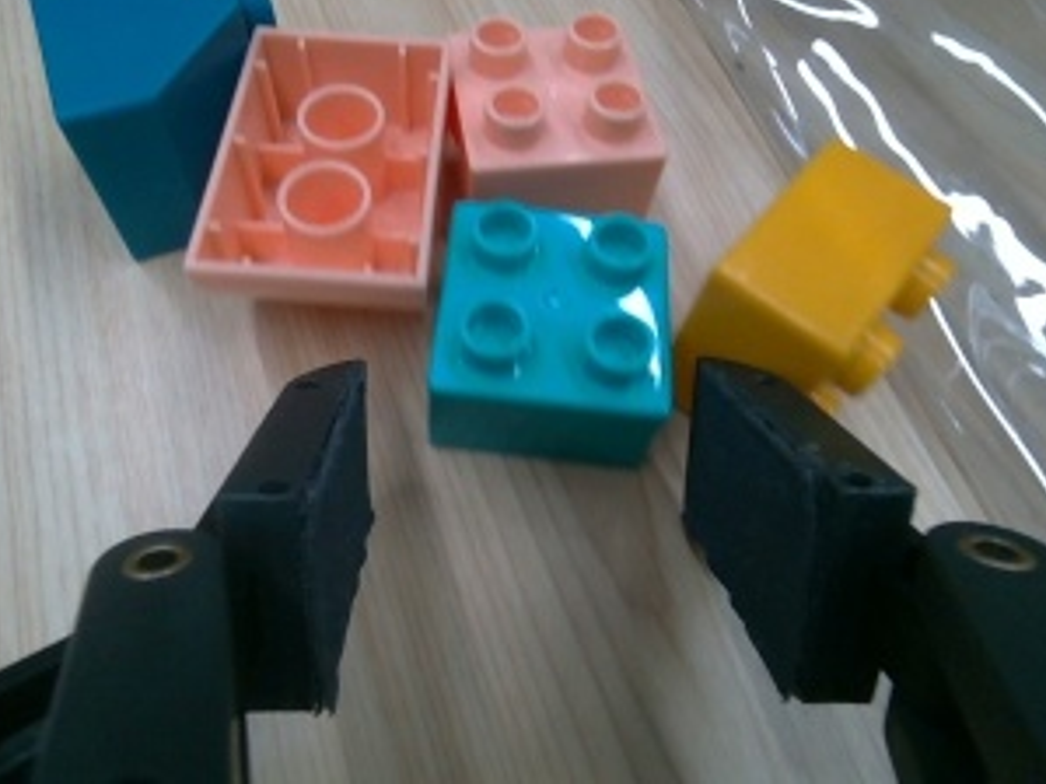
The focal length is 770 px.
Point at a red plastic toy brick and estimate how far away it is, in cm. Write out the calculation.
Pixel: (313, 232)
Edges: (218, 156), (434, 179)
Span in the image = √((434 - 218)² + (179 - 156)²) = 217 px
True span ≈ 3.1 cm
Distance = focal length · true span / span in the image = 770 · 3.1 / 217 = 11.0 cm
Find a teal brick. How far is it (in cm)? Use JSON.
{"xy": [547, 372], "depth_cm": 9.8}
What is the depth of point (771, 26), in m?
0.162
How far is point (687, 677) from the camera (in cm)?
10.0
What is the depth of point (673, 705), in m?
0.098
